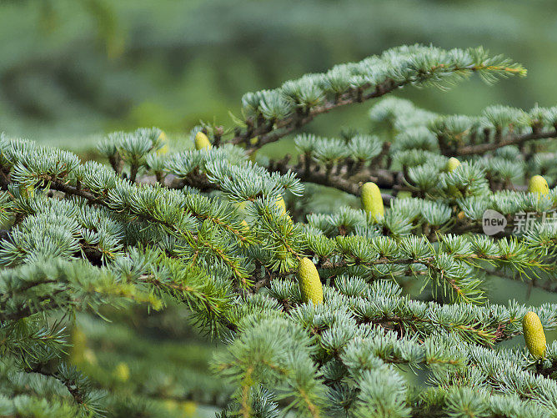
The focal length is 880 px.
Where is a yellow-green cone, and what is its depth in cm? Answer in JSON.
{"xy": [534, 334], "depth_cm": 72.0}
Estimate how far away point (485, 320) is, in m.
0.73
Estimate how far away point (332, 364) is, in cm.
64.6
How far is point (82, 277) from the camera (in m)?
0.58
